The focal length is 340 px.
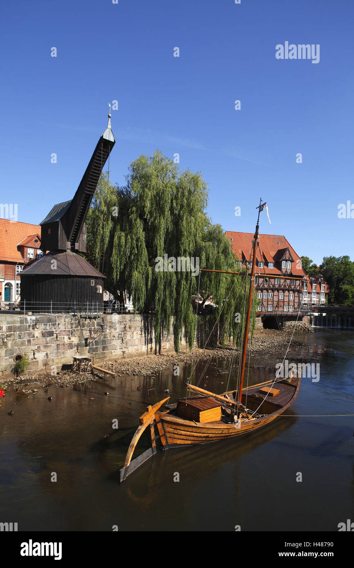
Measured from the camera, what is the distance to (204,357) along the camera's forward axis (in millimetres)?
28125

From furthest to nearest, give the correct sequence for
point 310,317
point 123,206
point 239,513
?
point 310,317 > point 123,206 > point 239,513

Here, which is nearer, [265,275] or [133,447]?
[133,447]

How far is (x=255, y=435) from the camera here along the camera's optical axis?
1395cm

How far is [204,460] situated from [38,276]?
16.2 metres

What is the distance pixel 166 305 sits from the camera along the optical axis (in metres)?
24.5

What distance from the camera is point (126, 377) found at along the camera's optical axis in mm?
21125

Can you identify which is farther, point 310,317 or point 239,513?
point 310,317

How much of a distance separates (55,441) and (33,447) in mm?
768

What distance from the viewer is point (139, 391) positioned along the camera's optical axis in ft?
61.0

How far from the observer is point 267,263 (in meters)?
57.7

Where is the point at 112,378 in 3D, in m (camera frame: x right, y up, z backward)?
(-3.94, -5.76, -20.64)

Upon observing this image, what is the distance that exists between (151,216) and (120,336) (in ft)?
29.4

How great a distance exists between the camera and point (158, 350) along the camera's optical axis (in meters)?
27.2

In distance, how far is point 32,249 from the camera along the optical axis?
40.2 m

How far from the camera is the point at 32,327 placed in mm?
18906

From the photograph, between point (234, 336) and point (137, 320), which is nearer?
point (137, 320)

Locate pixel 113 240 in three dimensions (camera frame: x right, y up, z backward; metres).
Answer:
(-4.51, 3.14, -24.12)

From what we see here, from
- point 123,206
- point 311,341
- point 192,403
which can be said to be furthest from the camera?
point 311,341

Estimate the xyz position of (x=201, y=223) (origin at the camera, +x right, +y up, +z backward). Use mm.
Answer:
(1869, 4632, -25938)

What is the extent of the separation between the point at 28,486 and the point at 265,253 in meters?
53.8

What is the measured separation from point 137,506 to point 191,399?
4.96 metres
